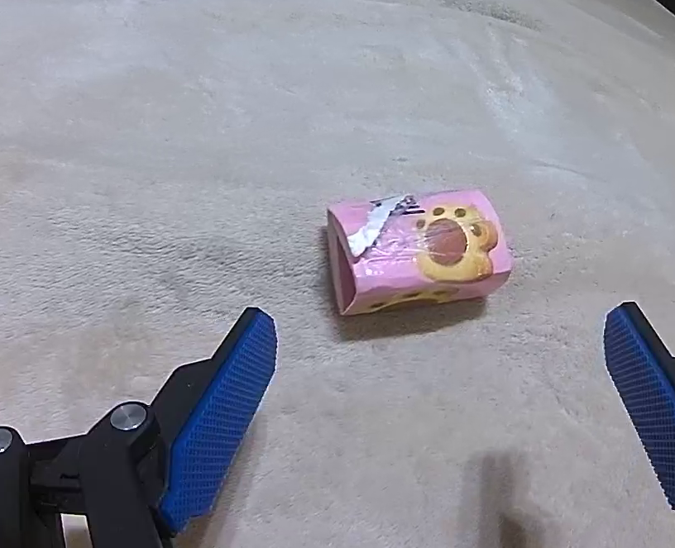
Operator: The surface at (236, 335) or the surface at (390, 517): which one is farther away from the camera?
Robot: The surface at (390, 517).
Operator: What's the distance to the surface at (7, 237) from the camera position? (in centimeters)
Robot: 16.6cm.
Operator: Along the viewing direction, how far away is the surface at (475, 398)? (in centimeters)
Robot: 16.9cm.
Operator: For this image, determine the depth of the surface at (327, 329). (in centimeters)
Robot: 17.9cm.
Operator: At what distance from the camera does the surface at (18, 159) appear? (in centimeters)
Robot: 18.8cm.
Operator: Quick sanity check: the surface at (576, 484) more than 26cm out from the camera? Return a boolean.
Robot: False
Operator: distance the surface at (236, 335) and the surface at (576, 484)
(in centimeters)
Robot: 12.0cm.
